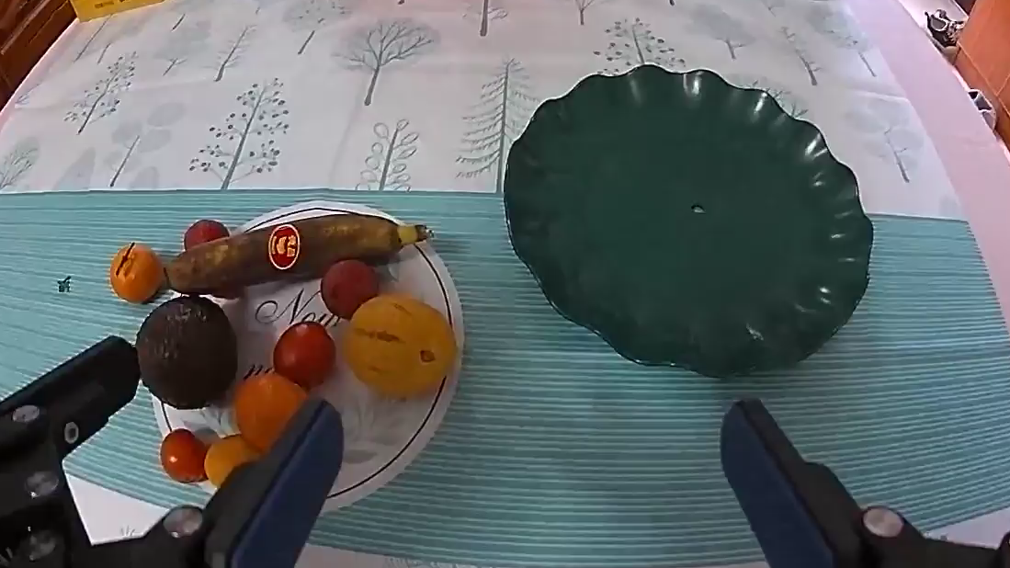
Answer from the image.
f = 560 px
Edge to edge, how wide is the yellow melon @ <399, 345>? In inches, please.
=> 2.2 in
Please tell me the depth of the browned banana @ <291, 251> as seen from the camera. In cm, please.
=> 30.1 cm
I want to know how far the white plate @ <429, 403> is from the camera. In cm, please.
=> 28.9 cm
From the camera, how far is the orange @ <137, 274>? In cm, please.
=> 30.0 cm
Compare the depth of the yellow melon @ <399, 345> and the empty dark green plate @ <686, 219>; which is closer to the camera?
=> the yellow melon
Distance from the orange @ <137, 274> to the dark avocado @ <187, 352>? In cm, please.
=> 10.0 cm
